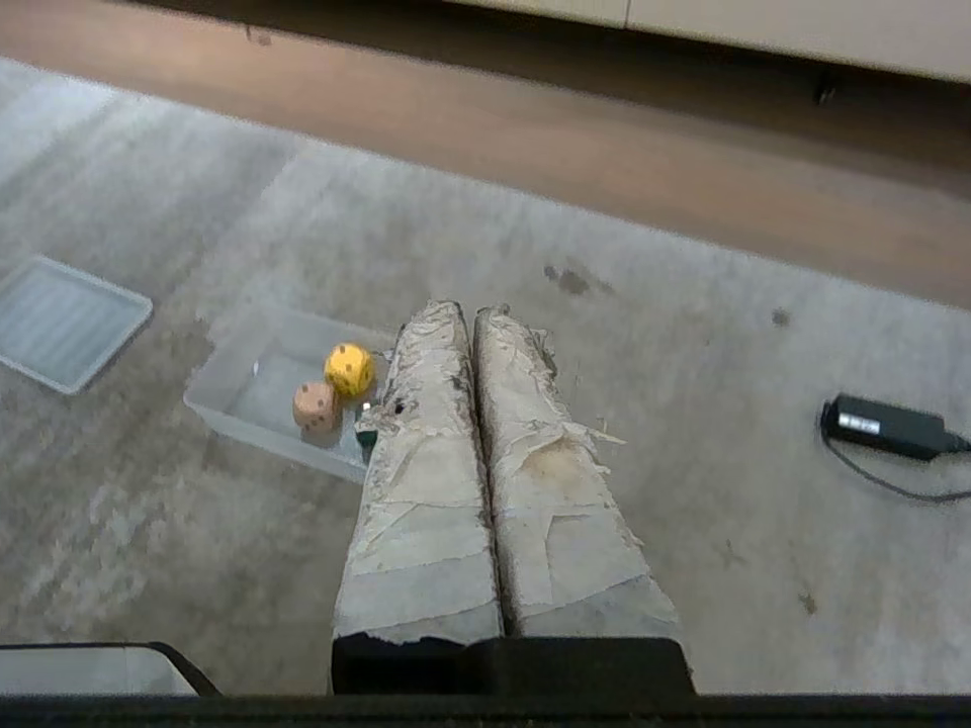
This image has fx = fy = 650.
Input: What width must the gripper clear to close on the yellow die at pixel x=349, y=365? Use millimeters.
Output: 64 millimeters
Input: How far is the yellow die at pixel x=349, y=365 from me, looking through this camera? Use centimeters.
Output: 82.0 centimeters
